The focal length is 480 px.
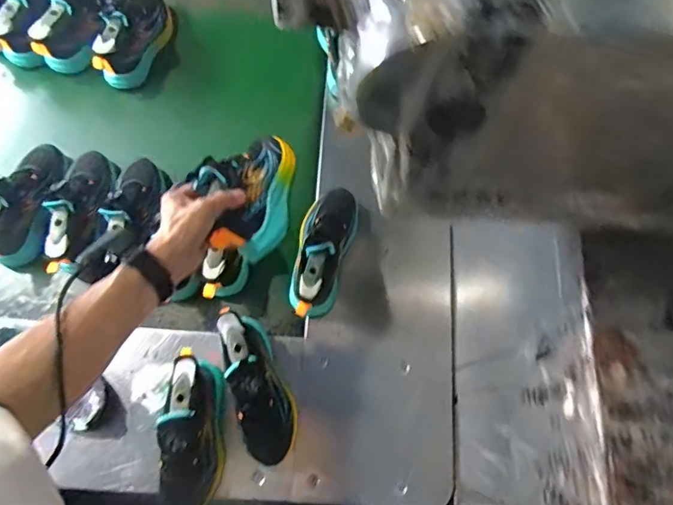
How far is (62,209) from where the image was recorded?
74.8cm

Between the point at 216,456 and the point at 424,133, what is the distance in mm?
588

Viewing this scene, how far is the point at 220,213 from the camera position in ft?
1.814

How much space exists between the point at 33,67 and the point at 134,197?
1.419 feet

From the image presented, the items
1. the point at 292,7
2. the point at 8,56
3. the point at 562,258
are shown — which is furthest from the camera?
the point at 8,56

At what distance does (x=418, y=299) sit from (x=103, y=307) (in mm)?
483

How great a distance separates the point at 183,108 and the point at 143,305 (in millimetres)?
597

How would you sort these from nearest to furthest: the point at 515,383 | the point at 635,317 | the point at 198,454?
the point at 635,317 < the point at 515,383 < the point at 198,454

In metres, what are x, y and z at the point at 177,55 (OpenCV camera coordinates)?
(-0.320, -0.397, 0.959)

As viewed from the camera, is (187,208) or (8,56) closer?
(187,208)

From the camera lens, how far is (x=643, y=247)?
0.415 meters

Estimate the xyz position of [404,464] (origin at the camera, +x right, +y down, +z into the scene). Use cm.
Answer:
(10.1, 31.4, 71.6)

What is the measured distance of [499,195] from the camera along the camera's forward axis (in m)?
0.338

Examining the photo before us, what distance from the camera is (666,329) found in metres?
0.380

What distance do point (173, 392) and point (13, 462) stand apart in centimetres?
34.1

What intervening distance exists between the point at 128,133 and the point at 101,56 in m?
0.144

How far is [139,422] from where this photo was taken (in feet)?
2.381

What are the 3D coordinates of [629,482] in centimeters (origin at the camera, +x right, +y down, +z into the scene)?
(21.0, 16.5, 34.6)

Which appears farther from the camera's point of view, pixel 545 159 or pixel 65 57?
pixel 65 57

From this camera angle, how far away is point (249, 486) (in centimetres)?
69.8

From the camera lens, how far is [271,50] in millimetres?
949

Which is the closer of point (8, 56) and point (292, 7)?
point (292, 7)

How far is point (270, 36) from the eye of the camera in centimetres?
94.9
